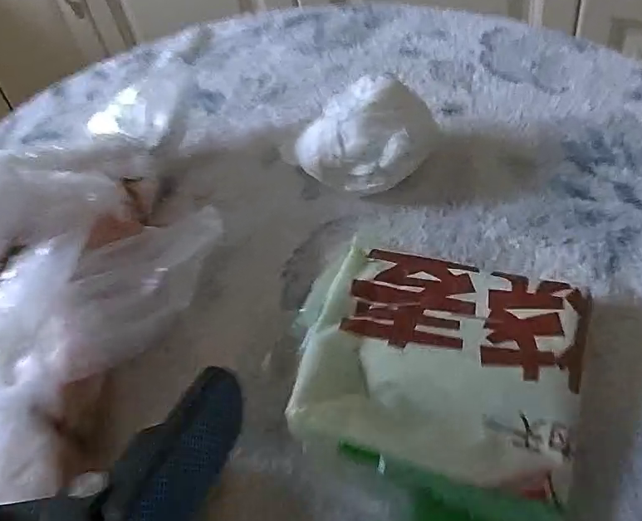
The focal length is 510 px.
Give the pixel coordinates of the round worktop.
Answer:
(613,114)

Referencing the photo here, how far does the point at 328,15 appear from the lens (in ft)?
0.97

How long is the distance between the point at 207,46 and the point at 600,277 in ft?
0.83

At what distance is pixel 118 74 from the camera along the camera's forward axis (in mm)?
308

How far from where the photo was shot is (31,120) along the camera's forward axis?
0.31 metres

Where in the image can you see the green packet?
(447, 357)

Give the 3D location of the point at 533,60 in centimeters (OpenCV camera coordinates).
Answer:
(10.3, -10.2, 23.9)

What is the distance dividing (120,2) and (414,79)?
810 millimetres

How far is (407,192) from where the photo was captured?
203mm

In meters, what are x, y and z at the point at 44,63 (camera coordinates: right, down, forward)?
(-0.628, -0.407, 0.996)

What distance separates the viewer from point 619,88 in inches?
8.53

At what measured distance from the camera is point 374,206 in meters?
0.20

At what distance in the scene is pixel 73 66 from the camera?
98.9 cm

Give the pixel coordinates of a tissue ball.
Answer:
[363, 141]

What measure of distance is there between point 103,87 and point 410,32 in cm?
19.0

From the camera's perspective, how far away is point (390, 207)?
0.20 m
